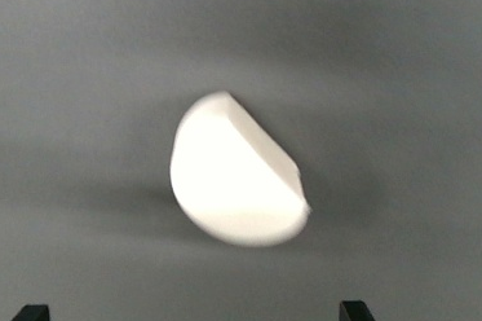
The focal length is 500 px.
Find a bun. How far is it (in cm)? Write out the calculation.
Pixel: (238, 174)
Edges: (191, 220), (274, 142)
Size in pixels = √((274 − 191)² + (220 − 142)²) = 114 px
Real size ≈ 5.0 cm
Distance = focal length × real size ÷ size in pixels = 500 × 5.0 ÷ 114 = 21.9 cm
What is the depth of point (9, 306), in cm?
27.7
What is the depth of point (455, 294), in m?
0.27
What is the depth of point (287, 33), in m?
0.21
